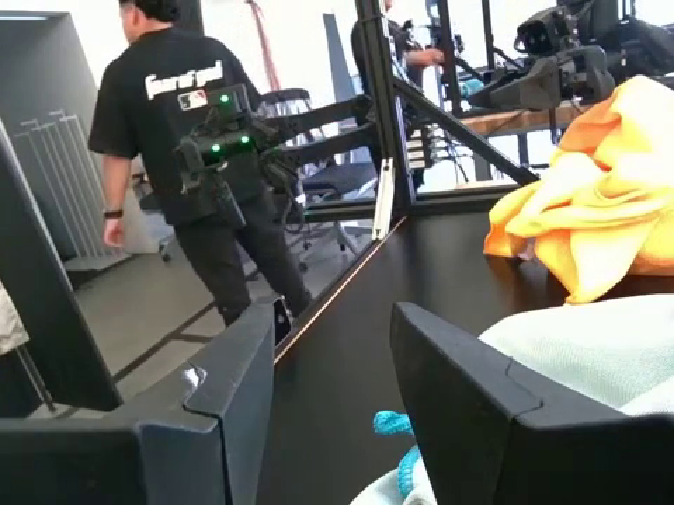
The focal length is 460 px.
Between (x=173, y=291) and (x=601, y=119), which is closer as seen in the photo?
(x=601, y=119)

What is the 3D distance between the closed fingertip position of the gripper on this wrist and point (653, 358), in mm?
132

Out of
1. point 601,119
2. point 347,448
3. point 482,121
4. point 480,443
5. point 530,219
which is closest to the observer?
point 480,443

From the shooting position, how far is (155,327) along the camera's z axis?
8.895 feet

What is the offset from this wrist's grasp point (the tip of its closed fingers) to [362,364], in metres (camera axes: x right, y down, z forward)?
(0.021, 0.085, 0.320)

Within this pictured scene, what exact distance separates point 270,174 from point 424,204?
0.309m

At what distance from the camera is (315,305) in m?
0.567

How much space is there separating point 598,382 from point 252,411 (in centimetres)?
15.5

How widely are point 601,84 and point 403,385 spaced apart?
0.542 metres

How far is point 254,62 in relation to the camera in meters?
3.286

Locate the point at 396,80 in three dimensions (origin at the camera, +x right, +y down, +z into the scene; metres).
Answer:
(0.095, -0.279, 0.751)

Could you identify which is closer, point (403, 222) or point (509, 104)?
point (509, 104)

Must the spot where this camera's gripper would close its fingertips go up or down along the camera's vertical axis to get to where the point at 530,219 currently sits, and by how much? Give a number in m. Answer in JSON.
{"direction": "up", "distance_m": 0.051}

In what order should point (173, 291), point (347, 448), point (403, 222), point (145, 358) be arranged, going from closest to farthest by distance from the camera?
1. point (347, 448)
2. point (403, 222)
3. point (145, 358)
4. point (173, 291)

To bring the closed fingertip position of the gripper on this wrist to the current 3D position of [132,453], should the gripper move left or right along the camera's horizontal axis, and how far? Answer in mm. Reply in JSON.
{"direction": "left", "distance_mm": 17}

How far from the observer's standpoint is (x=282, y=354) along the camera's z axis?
18.61 inches

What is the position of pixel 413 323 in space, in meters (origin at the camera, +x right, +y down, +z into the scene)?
(0.015, 0.014, 0.095)

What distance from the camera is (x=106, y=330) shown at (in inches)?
110.78

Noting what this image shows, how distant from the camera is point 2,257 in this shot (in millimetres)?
1617

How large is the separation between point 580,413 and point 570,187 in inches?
18.48

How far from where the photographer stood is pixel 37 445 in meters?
0.032

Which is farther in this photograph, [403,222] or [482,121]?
[482,121]

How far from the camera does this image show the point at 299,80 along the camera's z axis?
3.411 meters

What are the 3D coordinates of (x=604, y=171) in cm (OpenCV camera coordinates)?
(27.8, -8.5, 49.8)

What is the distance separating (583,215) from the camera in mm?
447

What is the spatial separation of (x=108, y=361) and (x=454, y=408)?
2.724 m

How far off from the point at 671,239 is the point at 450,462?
1.463 feet
